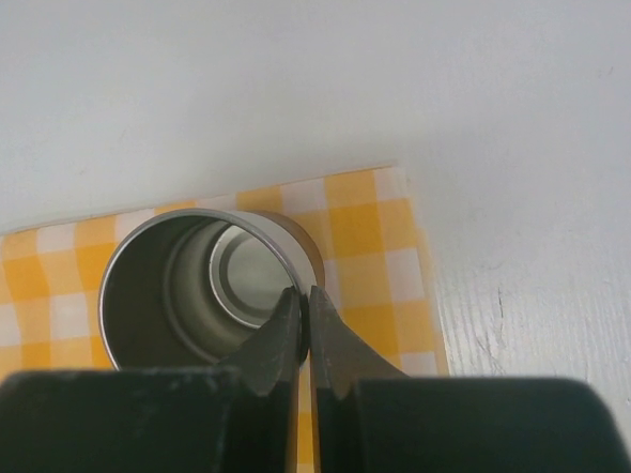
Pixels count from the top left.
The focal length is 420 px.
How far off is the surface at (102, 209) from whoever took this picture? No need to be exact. 25 centimeters
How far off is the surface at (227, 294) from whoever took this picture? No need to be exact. 21 centimeters
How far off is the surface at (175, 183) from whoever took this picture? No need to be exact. 24 centimeters
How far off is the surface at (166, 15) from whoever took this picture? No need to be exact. 25 centimeters
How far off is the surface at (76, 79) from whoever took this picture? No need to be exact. 26 centimeters
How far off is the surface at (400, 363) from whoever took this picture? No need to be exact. 21 centimeters
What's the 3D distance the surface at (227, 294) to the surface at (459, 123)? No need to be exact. 15 centimeters
